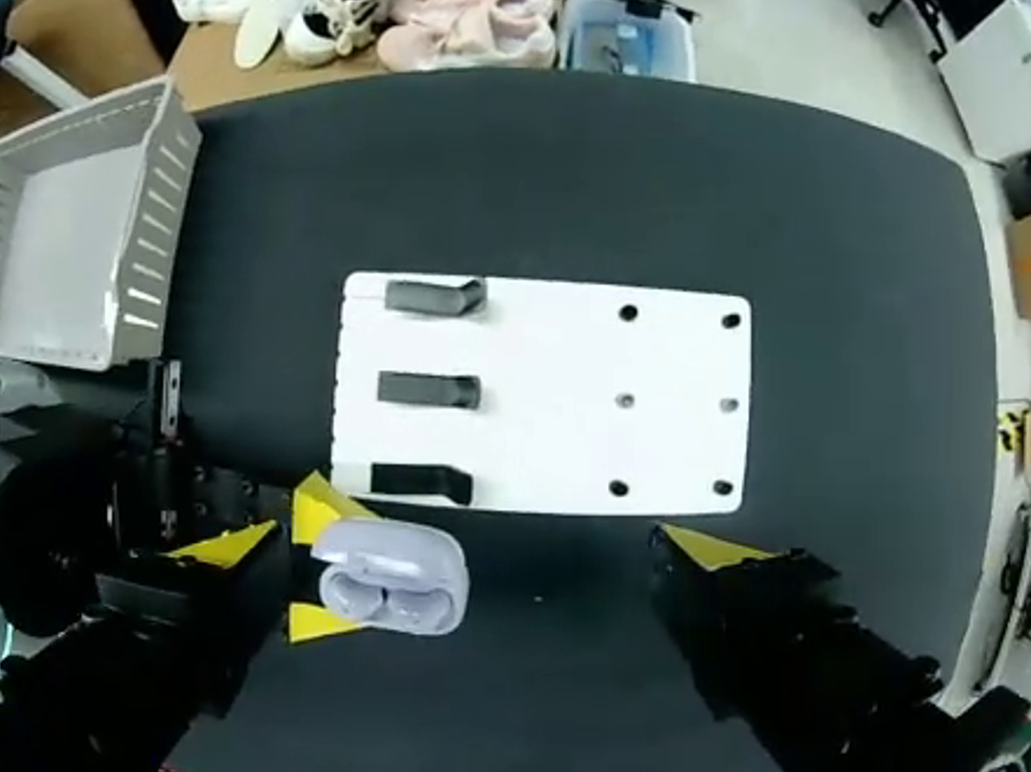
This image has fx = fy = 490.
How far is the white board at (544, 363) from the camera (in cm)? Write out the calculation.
Physical span: about 16.0 cm
Endpoints: (534, 512), (550, 282)
Span in the image = sqrt((550 - 534)^2 + (512 - 282)^2) = 231 px
Distance = focal length * physical span / span in the image = 490 * 16.0 / 231 = 33.9 cm
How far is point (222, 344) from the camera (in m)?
0.360
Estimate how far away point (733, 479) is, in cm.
31.3
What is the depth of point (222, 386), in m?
0.356
